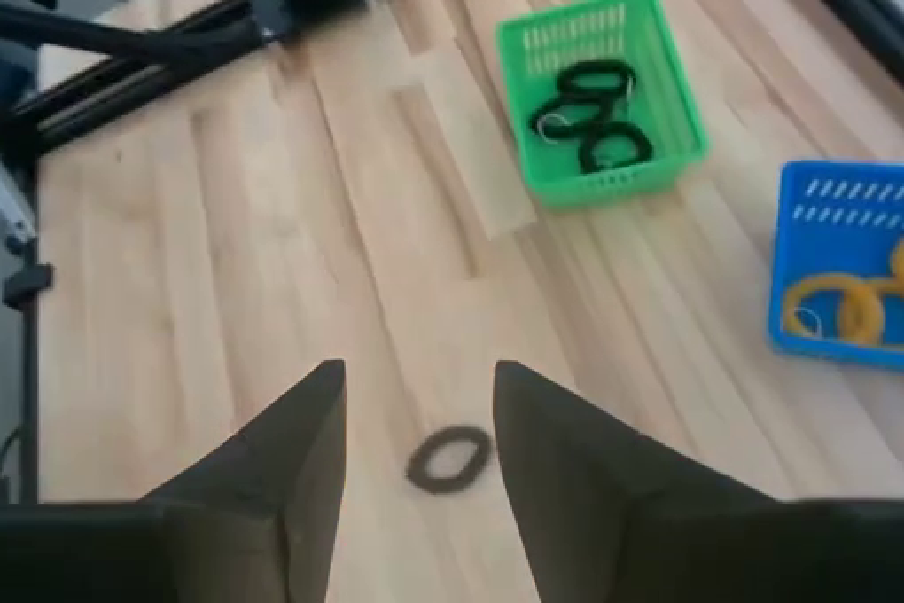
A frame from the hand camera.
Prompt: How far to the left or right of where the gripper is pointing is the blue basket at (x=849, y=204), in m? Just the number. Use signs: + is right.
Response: +0.283

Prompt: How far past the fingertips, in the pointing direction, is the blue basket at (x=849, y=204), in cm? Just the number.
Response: 24.8

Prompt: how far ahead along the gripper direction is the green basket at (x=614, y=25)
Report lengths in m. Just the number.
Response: 0.388

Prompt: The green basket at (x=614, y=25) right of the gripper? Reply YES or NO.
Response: YES.

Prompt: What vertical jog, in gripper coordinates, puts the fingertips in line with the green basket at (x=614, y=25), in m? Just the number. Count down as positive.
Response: -0.090

